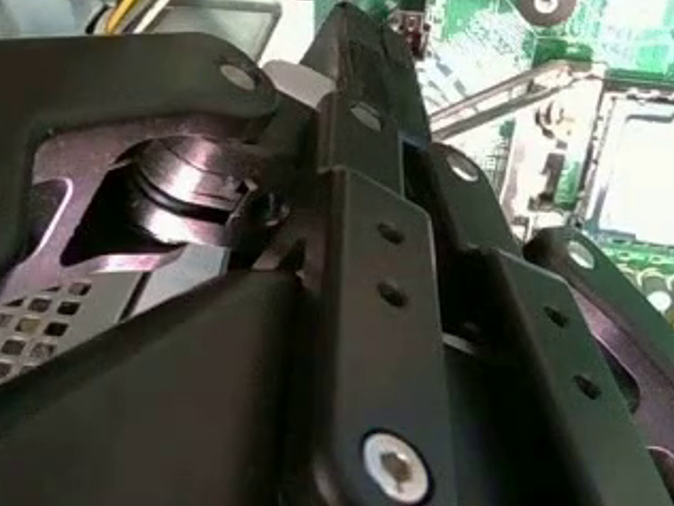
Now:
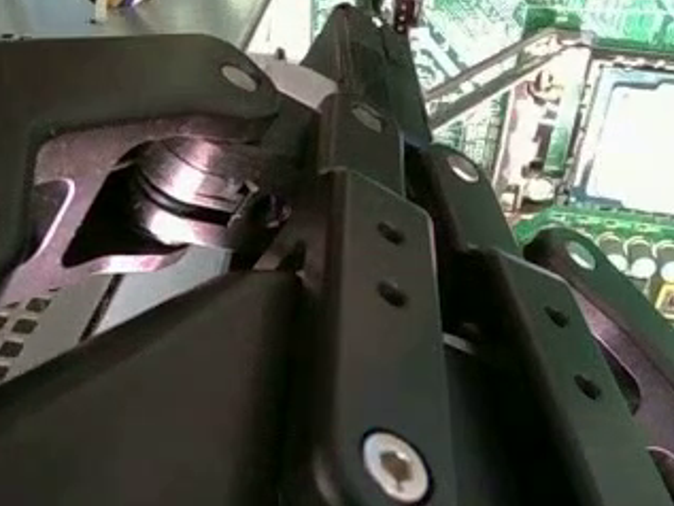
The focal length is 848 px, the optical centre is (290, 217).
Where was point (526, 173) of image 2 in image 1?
[535, 205]
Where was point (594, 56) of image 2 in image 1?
[606, 88]
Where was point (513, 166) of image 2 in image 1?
[521, 197]
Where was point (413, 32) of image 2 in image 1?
[420, 64]
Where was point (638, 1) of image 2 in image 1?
[652, 32]
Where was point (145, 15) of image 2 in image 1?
hidden
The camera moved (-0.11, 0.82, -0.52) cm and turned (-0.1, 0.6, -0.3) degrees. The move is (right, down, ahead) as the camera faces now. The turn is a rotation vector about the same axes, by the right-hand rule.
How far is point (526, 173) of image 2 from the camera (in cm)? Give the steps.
Match in image 1: (535, 205)
Lens distortion: small
With the camera's turn undone = (535, 205) rotated by (0.1, -0.6, 0.3) degrees = (525, 205)
Parallax in y = 205 − 173 = 32 px
Pixels from centre = 205 − 217 = -12 px
Depth = (focal length × move down − pixels from centre × move ahead) / parallax = (848 × 0.82 − (-12) × (-0.52)) / 32 = (695.36 − 6.24) / 32 = 689.12 / 32 = 21.5 cm
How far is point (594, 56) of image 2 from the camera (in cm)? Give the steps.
Match in image 1: (606, 88)
Lens distortion: small
With the camera's turn undone = (606, 88) rotated by (0.1, -0.6, 0.3) degrees = (597, 89)
Parallax in y = 89 − 56 = 33 px
Pixels from centre = 89 − 217 = -128 px
Depth = (focal length × move down − pixels from centre × move ahead) / parallax = (848 × 0.82 − (-128) × (-0.52)) / 33 = (695.36 − 66.56) / 33 = 628.8 / 33 = 19.1 cm
